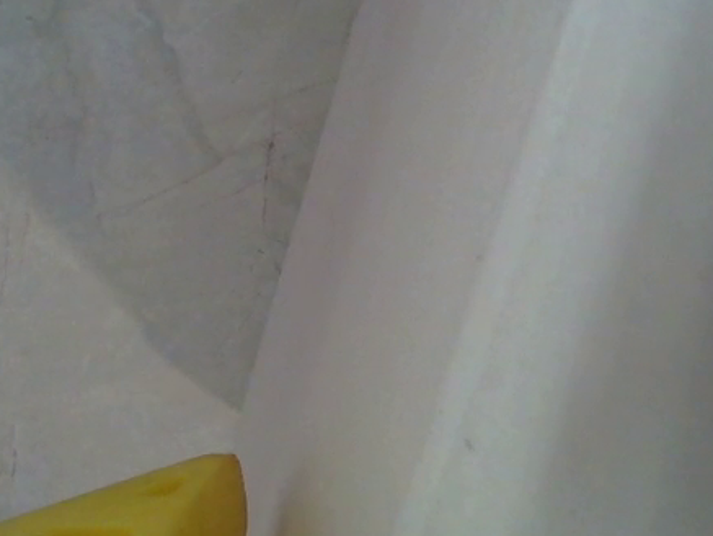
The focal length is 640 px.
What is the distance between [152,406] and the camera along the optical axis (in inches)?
7.82

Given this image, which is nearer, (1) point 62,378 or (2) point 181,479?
(2) point 181,479

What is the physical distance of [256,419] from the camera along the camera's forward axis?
0.573ft

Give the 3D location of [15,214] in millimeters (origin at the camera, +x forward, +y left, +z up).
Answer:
(207, 105, 17)

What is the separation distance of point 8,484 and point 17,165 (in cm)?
9.8

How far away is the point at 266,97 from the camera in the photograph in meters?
0.191

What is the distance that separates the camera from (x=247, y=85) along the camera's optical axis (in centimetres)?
19.2

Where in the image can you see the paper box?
(633, 260)

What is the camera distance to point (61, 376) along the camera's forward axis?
204 millimetres

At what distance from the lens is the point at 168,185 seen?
0.197 meters

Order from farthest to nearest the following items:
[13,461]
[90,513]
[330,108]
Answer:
[13,461] > [330,108] > [90,513]

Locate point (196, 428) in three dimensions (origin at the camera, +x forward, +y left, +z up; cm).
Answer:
(19.6, 4.7, -4.8)

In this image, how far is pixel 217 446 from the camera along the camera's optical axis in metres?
0.195

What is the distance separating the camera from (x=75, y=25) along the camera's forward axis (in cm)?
20.3

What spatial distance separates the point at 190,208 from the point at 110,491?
124 millimetres

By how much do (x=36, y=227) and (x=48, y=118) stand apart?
0.112ft

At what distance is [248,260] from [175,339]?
0.107 ft

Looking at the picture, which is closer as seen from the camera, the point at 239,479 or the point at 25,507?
the point at 239,479
